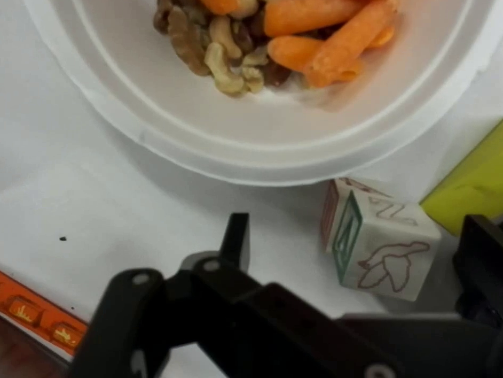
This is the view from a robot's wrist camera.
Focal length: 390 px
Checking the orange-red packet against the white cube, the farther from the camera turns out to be the orange-red packet.
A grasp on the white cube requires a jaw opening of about 2 in.
